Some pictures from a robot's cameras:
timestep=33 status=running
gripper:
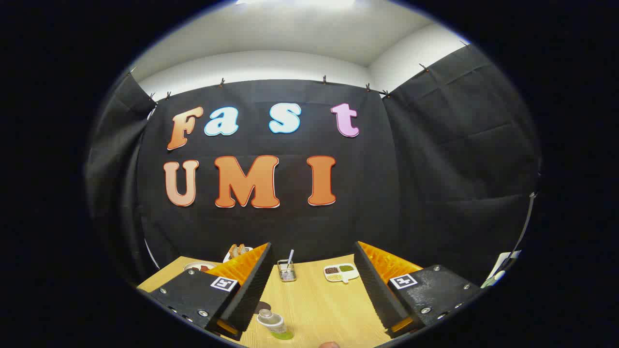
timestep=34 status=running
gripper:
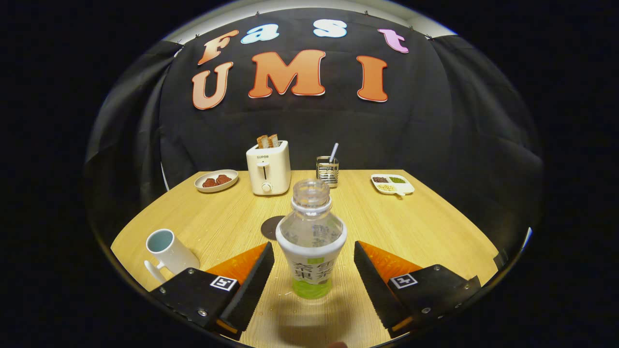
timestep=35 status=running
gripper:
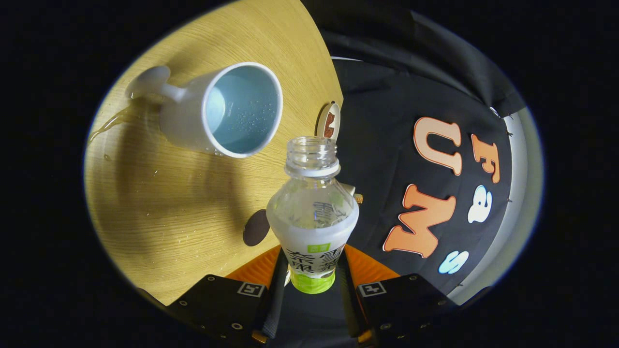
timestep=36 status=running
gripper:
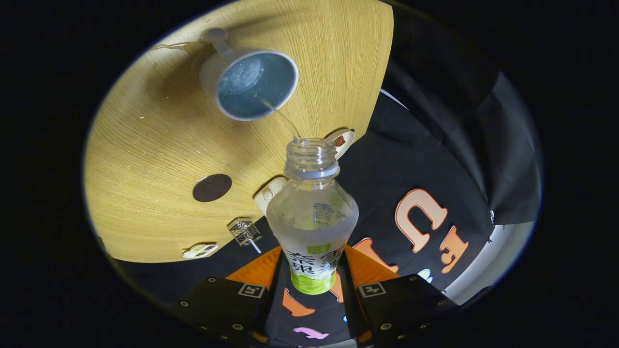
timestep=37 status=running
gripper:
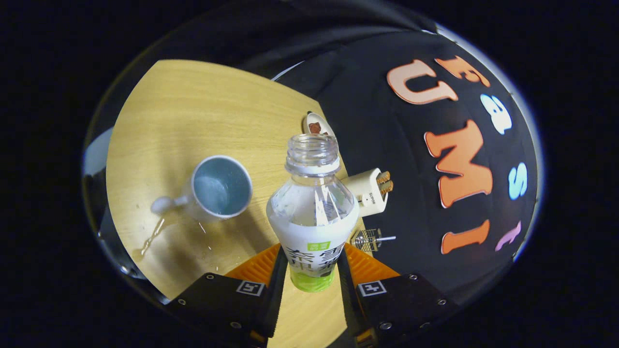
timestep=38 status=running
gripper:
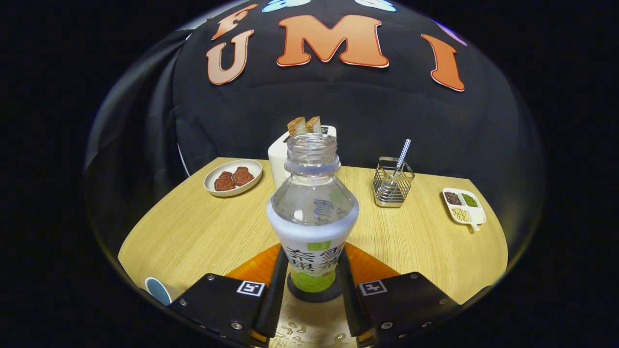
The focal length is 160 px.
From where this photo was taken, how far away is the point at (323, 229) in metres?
0.080
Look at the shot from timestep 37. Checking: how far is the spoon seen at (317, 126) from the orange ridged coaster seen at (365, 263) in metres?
0.569
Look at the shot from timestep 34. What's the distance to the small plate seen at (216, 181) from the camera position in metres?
0.549
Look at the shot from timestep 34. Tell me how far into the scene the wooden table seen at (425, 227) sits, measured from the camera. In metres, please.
0.316
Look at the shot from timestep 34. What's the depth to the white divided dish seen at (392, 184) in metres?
0.517
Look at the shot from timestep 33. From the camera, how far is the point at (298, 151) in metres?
0.827
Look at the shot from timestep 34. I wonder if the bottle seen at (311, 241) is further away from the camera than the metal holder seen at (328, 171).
no
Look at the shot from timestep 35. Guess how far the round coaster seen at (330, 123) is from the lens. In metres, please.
0.529
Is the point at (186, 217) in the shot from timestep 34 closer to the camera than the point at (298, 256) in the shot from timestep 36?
no
